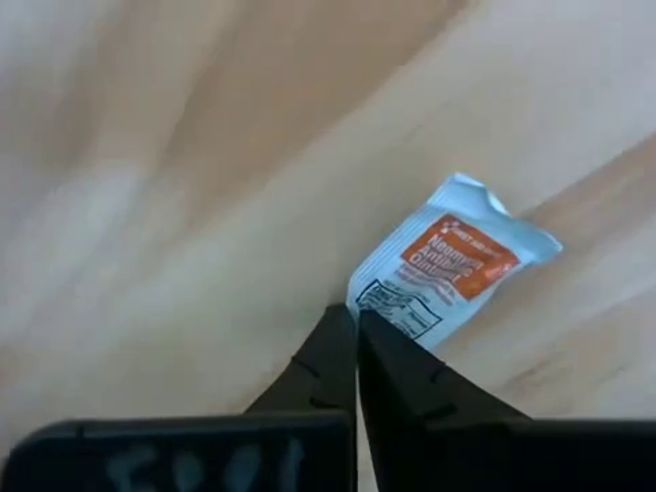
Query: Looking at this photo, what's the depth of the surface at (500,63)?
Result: 8.5 centimetres
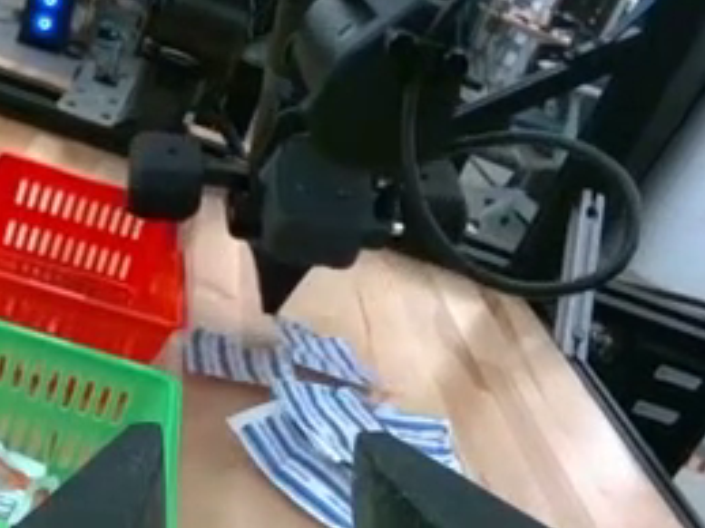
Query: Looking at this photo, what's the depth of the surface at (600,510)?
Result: 54.1 centimetres
